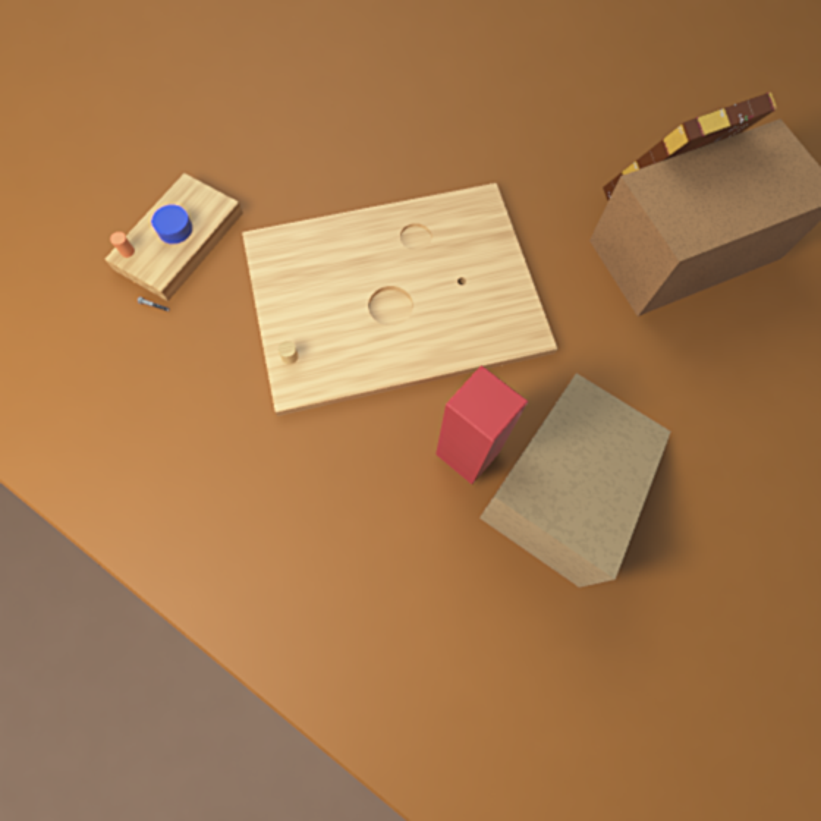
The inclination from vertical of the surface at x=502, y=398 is 90 deg.
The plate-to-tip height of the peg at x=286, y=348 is 1.3 cm.
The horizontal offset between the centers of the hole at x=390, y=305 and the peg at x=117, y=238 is 19.8 cm.
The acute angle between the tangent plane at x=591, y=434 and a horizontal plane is 28 deg.
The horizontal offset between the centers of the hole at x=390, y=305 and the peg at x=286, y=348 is 8.2 cm.
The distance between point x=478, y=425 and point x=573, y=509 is 8.1 cm.
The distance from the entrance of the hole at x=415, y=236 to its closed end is 0.4 cm.
